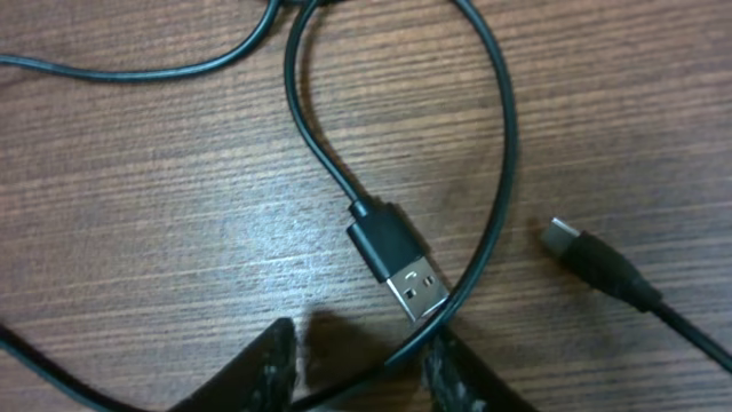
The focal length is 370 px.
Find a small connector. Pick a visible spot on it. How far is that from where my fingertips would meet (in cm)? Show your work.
Where the fingertips would meet: pixel (363, 338), depth ~ 9.5 cm
Small connector: pixel (390, 247), depth ~ 9.7 cm
Forward = object depth - fingertip depth = 9.7 - 9.5 = 0.2 cm
Right of the fingertips ~ 0.7 cm
Down from the fingertips ~ -2.3 cm
Total distance = sqrt(forward**2 + right**2 + down**2) = sqrt(0.2**2 + 0.7**2 + (-2.3)**2) = 2.4 cm
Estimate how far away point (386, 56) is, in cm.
11.1
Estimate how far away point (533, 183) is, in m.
0.102
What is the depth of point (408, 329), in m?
0.104
